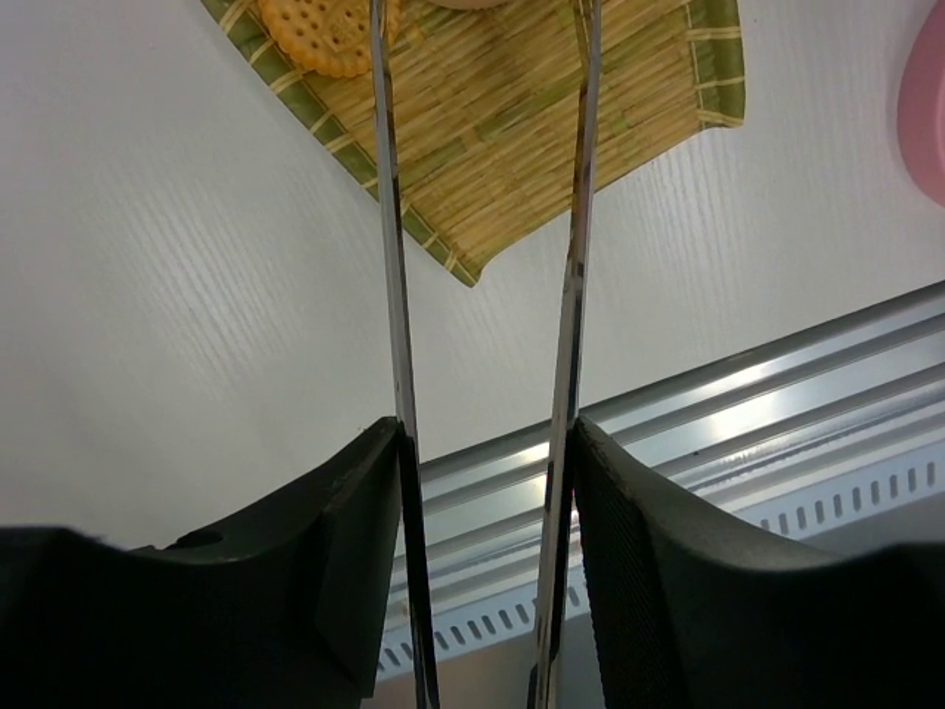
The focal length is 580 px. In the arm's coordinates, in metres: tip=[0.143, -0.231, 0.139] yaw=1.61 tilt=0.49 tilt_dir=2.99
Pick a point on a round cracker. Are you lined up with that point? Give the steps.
Round cracker: pixel (328, 30)
Going straight down, the gripper lands at: (458, 291)
Offset right in the picture ≈ -0.043 m
Offset up in the picture ≈ 0.104 m
Picture right, in the arm's axes = (cos(yaw), sin(yaw)) = (cos(1.61), sin(1.61)) = (-0.039, 0.999)
Picture up, in the arm's axes = (-sin(yaw), cos(yaw)) = (-0.999, -0.039)
Move = offset right × picture right + offset up × picture up = -0.043 × (-0.039, 0.999) + 0.104 × (-0.999, -0.039) = (-0.102, -0.047) m
Goal = tip + move = (0.143, -0.231) + (-0.102, -0.047) = (0.041, -0.278) m
Length of the move = √((-0.102)² + (-0.047)²) = 0.112 m
Lined up (within 0.02 m)? 0.112 ≥ 0.02, so no
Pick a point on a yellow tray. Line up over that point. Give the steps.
Yellow tray: pixel (517, 133)
Going straight down, the gripper lands at: (458, 291)
Offset right in the picture ≈ 0.024 m
Offset up in the picture ≈ 0.069 m
Picture right, in the arm's axes = (cos(yaw), sin(yaw)) = (cos(1.61), sin(1.61)) = (-0.039, 0.999)
Picture up, in the arm's axes = (-sin(yaw), cos(yaw)) = (-0.999, -0.039)
Move = offset right × picture right + offset up × picture up = 0.024 × (-0.039, 0.999) + 0.069 × (-0.999, -0.039) = (-0.070, 0.021) m
Goal = tip + move = (0.143, -0.231) + (-0.070, 0.021) = (0.073, -0.210) m
Length of the move = √((-0.070)² + 0.021²) = 0.073 m
Lined up before moving (within 0.02 m)? 0.073 ≥ 0.02, so no
